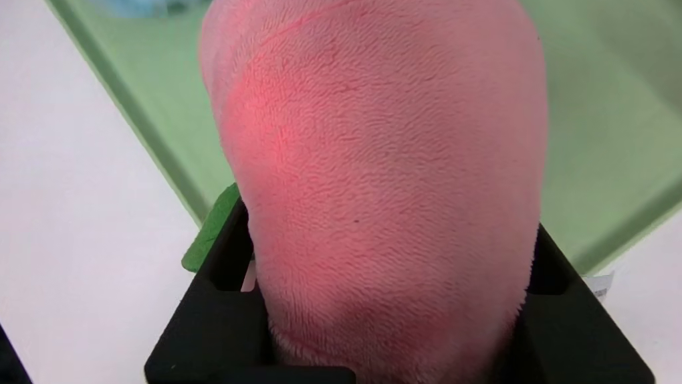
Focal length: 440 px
Measured from the camera, the spot at (385, 281) is 7.2 cm away.
Ranking the spot at (488, 170) and the spot at (14, 65) by depth, the farther comes out as the spot at (14, 65).
The spot at (523, 177) sits 7.9 cm from the camera.
Seen from the camera, of the spot at (136, 101) and the spot at (570, 145) the further one is the spot at (136, 101).
From the viewpoint of this photo, the spot at (28, 219) is 26.5 cm away.
